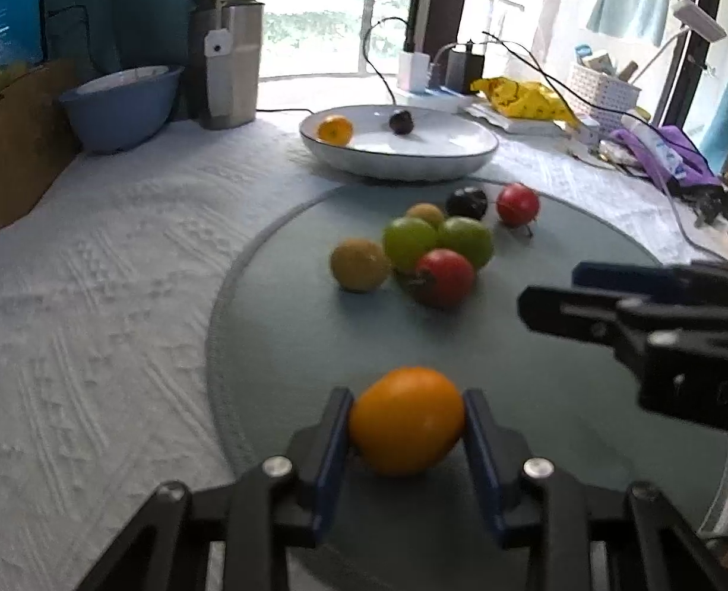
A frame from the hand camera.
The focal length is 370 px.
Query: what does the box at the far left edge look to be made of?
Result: It looks like brown cardboard.
Query: Estimate the depth separation of the spot at pixel (x=336, y=37) relative to the spot at pixel (x=649, y=42). (in centimetres)
Result: Roughly 75 cm farther from the camera.
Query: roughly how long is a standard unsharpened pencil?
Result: About 19 cm.
Query: In this photo, does the spot at pixel (x=135, y=226) lie less than 10 cm from the point the shot was taken from? True or false?
Result: False.
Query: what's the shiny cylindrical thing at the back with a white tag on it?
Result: It looks like a metal canister or tumbler.
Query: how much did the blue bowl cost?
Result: Can't tell price from a photo.
Query: Check whether the distance from the camera to the spot at pixel (x=332, y=486) exceeds 3 cm. True or false?
Result: True.
Query: depth check: the big orange at (x=407, y=419) vs the spot at pixel (x=601, y=284), which is farther
Result: My answer is the spot at pixel (x=601, y=284).
